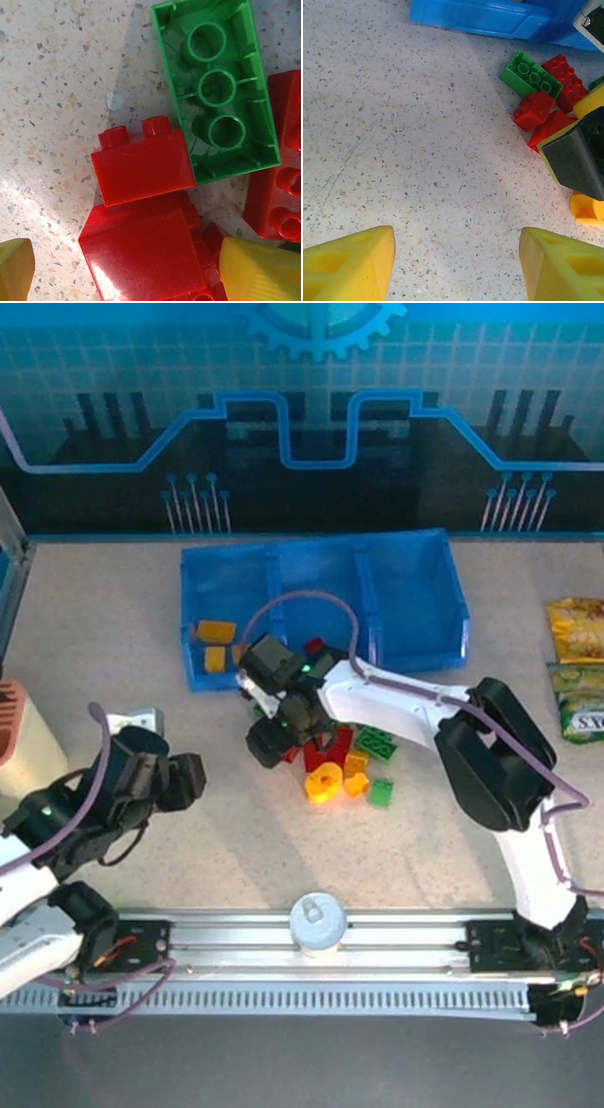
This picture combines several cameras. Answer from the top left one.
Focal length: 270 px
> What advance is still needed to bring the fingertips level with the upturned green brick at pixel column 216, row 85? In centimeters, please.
About 3.5 centimeters.
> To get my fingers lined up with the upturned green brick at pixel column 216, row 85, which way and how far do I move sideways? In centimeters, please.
3.4 centimeters right to line up with the upturned green brick at pixel column 216, row 85.
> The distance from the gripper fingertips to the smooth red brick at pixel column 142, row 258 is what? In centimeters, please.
About 0.7 centimeters.
